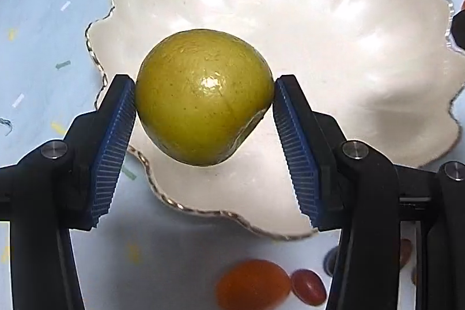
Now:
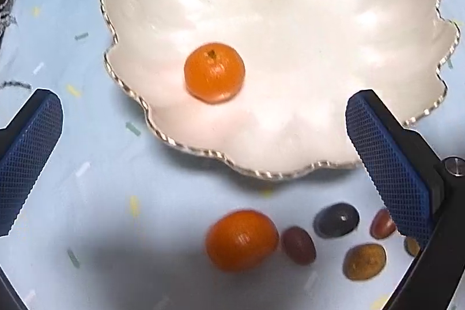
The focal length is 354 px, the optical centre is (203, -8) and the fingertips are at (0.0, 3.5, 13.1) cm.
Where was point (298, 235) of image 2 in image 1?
[307, 278]
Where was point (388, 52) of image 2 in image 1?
[395, 82]
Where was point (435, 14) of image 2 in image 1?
[445, 43]
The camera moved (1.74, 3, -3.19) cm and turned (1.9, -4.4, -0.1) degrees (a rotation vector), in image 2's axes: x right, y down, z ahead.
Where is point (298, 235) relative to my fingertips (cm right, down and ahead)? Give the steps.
In image 1: (307, 278)
Lens distortion: too large to triangulate
Depth ≈ 17.9 cm
Right of the camera ≈ 6.0 cm
Down from the camera ≈ 15.4 cm
Offset = (right, down, depth) − fingertips = (6.0, 15.4, 17.9) − (0.0, 3.5, 13.1) = (6.0, 11.9, 4.8) cm
Between the fingers? no
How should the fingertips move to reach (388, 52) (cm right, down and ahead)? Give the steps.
In image 1: (395, 82)
Lens distortion: too large to triangulate
Depth ≈ 27.3 cm
Right of the camera ≈ 15.9 cm
Down from the camera ≈ 5.2 cm
Offset = (right, down, depth) − fingertips = (15.9, 5.2, 27.3) − (0.0, 3.5, 13.1) = (15.9, 1.7, 14.2) cm
Between the fingers? no
